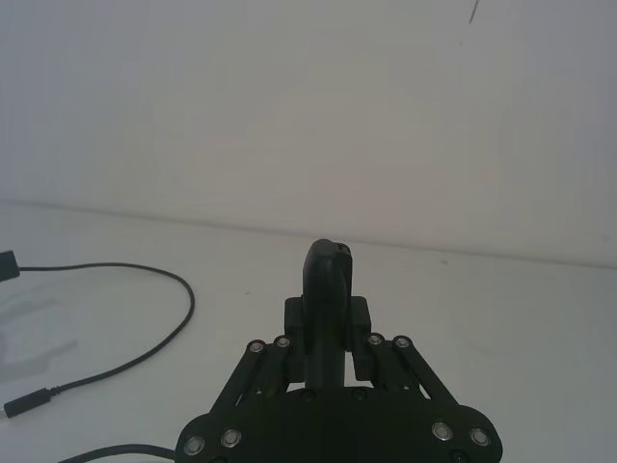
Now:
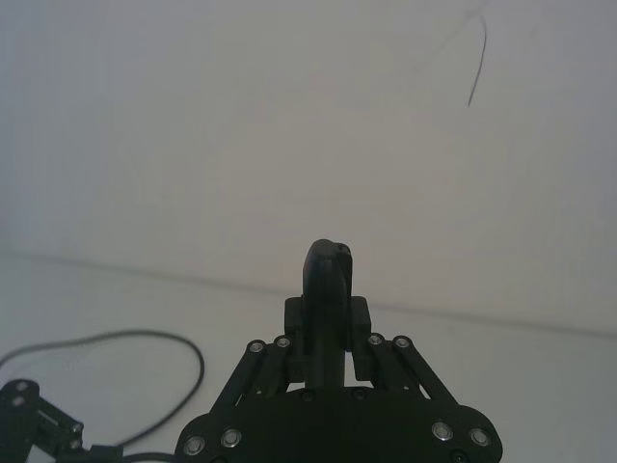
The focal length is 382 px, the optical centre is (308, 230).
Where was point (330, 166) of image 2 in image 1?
[323, 96]
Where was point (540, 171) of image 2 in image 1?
[545, 100]
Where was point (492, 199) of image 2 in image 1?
[492, 131]
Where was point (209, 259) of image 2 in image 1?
[197, 199]
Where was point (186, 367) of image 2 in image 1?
[176, 301]
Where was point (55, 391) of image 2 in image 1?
[40, 324]
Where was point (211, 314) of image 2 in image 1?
[201, 252]
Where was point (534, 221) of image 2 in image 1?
[535, 154]
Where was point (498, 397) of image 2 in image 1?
[492, 327]
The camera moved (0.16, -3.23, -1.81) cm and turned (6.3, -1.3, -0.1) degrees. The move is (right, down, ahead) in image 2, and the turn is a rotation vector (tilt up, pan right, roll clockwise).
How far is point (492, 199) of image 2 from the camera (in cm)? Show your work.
In image 1: (492, 131)
Lens distortion: small
Without the rotation = (492, 131) rotated by (-6.3, 1.3, 0.1) degrees = (499, 174)
Parallax in y = 174 - 199 = -25 px
Pixels from centre = 174 - 230 = -56 px
Depth = (focal length · move down - pixels from centre · move ahead) / parallax = (382 · (-3.23) - (-56) · (-1.81)) / (-25) = (-1233.86 - 101.36) / (-25) = -1335.22 / (-25) = 53.4 cm
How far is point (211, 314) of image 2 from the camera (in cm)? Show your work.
In image 1: (201, 252)
Lens distortion: small
Without the rotation = (201, 252) rotated by (-6.3, 1.3, 0.1) degrees = (209, 294)
Parallax in y = 294 - 314 = -20 px
Pixels from centre = 294 - 230 = 64 px
Depth = (focal length · move down - pixels from centre · move ahead) / parallax = (382 · (-3.23) - 64 · (-1.81)) / (-20) = (-1233.86 - (-115.84)) / (-20) = -1118.02 / (-20) = 55.9 cm
